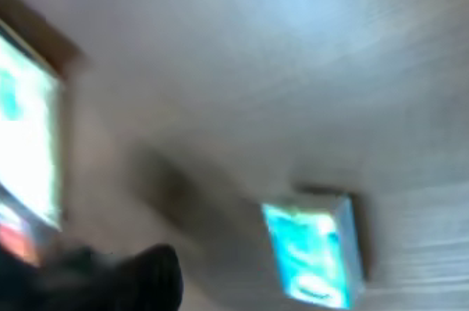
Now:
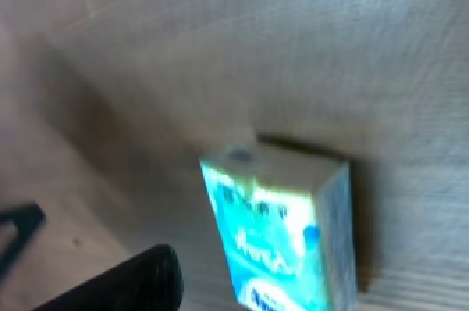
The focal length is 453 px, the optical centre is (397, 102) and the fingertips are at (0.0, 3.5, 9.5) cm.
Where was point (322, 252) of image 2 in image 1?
[340, 249]
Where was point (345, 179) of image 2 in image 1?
[349, 206]
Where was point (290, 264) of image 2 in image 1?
[322, 259]
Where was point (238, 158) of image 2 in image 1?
[285, 200]
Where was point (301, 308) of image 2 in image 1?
[330, 287]
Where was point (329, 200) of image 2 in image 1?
[341, 218]
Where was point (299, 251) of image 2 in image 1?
[327, 250]
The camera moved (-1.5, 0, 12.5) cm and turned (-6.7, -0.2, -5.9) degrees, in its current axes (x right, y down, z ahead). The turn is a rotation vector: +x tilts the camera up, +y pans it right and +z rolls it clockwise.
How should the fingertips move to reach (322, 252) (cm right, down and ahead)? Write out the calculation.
In image 1: (340, 249)
Lens distortion: small
Without the rotation = (340, 249) rotated by (6.7, 0.2, 5.9) degrees = (332, 186)
Disparity in y = 186 − 252 = -66 px
Pixels from centre = 186 − 102 = 84 px
Depth = (focal length × move down − pixels from centre × move ahead) / disparity = (453 × 0 − 84 × 12.5) / (-66) = (0 − 1050) / (-66) = -1050 / (-66) = 15.9 cm
Right of the camera = (x − centre x) × depth / focal length = (322 − 397) × 15.9 / 453 = -2.6 cm
Down from the camera = (y − centre y) × depth / focal length = (252 − 102) × 15.9 / 453 = 5.3 cm
Offset = (right, down, depth) − fingertips = (-2.6, 5.3, 15.9) − (0.0, 3.5, 9.5) = (-2.6, 1.8, 6.4) cm
Between the fingers? no
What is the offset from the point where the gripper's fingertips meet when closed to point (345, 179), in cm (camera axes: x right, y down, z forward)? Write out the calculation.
In image 1: (349, 206)
Lens distortion: small
Without the rotation = (349, 206) rotated by (6.7, 0.2, 5.9) degrees = (344, 146)
Disparity in y = 146 − 179 = -33 px
Pixels from centre = 146 − 102 = 44 px
Depth = (focal length × move down − pixels from centre × move ahead) / disparity = (453 × 0 − 44 × 12.5) / (-33) = (0 − 550) / (-33) = -550 / (-33) = 16.7 cm
Right of the camera = (x − centre x) × depth / focal length = (345 − 397) × 16.7 / 453 = -1.9 cm
Down from the camera = (y − centre y) × depth / focal length = (179 − 102) × 16.7 / 453 = 2.8 cm
Offset = (right, down, depth) − fingertips = (-1.9, 2.8, 16.7) − (0.0, 3.5, 9.5) = (-1.9, -0.7, 7.2) cm
Between the fingers? no
